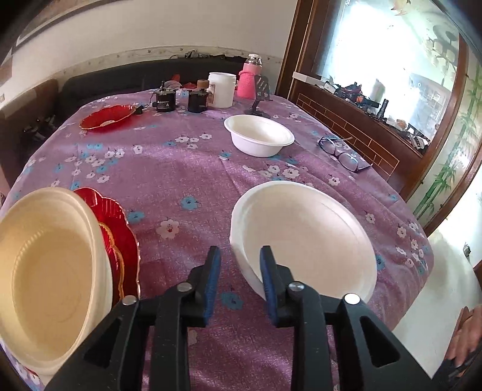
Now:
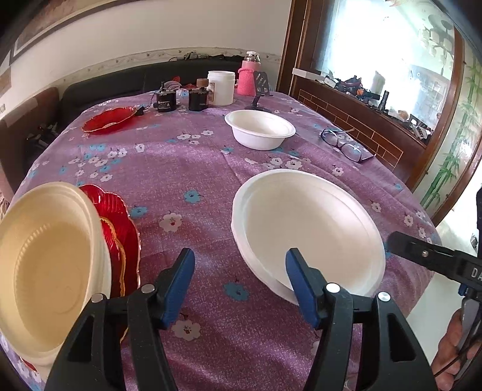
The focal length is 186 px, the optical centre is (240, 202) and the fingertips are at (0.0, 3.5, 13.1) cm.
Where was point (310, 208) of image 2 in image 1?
[306, 220]
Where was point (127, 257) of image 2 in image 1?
[125, 264]
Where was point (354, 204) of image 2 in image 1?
[348, 216]
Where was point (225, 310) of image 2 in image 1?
[221, 319]
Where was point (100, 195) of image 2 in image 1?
[97, 198]
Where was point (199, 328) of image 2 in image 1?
[195, 335]
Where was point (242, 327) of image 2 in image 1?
[237, 334]
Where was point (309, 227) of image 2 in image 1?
[304, 239]
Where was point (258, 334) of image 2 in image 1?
[253, 342]
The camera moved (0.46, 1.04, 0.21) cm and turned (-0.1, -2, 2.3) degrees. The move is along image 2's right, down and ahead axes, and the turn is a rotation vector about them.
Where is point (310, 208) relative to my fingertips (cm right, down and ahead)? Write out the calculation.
In image 1: (306, 220)
Lens distortion: small
Corrected for the turn = (306, 220) rotated by (0.1, 2, -2.3) degrees = (314, 217)
Disparity in y = 217 - 208 = 9 px, too small to triangulate
Depth by eye ≈ 18.6 cm
Right of the camera ≈ 7.4 cm
Down from the camera ≈ 0.6 cm
From the fingertips = (right, down, depth) - fingertips = (7.4, 0.6, 18.6) - (0.0, 3.5, 13.1) = (7.4, -2.9, 5.5) cm
If I closed now, would that point be between the fingertips? no
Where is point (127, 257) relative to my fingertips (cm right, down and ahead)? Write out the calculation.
In image 1: (125, 264)
Lens distortion: too large to triangulate
Depth by eye ≈ 12.4 cm
Right of the camera ≈ -9.1 cm
Down from the camera ≈ 4.3 cm
From the fingertips = (right, down, depth) - fingertips = (-9.1, 4.3, 12.4) - (0.0, 3.5, 13.1) = (-9.1, 0.8, -0.7) cm
If I closed now, would that point be between the fingertips? no
